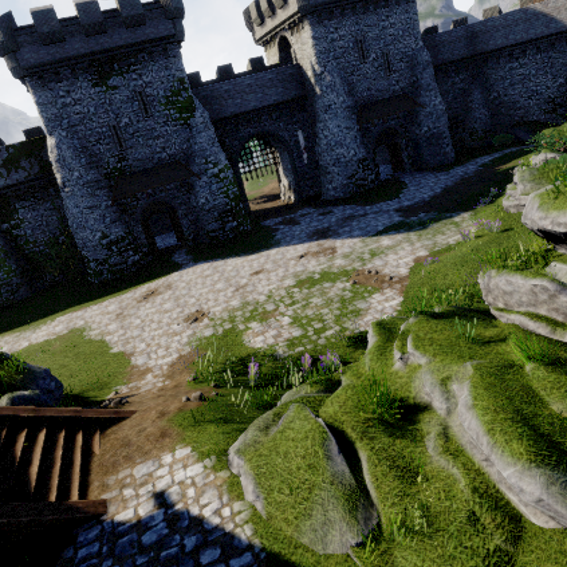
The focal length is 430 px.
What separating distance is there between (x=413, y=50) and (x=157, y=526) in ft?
123

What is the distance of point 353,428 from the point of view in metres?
7.84

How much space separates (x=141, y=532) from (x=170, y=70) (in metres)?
28.0

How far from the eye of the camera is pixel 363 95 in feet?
110

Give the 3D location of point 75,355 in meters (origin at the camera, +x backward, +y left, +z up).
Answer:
(-18.66, 9.09, -3.08)

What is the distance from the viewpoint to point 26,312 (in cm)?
2619

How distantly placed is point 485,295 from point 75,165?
25585 millimetres

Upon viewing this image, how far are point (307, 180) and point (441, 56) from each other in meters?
16.1

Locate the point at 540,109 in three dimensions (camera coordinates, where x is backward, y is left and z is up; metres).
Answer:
(-36.84, -22.12, 15.18)

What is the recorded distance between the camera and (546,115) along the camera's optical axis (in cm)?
3686

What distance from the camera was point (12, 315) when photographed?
26344 mm

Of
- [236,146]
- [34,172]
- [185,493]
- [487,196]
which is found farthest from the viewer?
[236,146]

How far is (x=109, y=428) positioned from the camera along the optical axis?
10366mm

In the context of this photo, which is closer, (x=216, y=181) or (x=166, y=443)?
(x=166, y=443)

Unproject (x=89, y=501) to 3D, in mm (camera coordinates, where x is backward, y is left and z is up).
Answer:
(-8020, 3535, -3901)

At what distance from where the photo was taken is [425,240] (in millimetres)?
20936

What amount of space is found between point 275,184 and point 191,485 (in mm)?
45377

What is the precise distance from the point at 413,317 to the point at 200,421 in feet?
18.2

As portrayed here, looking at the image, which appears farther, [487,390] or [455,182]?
[455,182]

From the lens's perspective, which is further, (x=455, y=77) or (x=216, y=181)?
(x=455, y=77)

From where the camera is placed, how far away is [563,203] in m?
11.8

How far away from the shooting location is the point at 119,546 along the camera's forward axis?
7226mm

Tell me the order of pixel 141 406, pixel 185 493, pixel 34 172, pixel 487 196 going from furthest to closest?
pixel 34 172
pixel 487 196
pixel 141 406
pixel 185 493
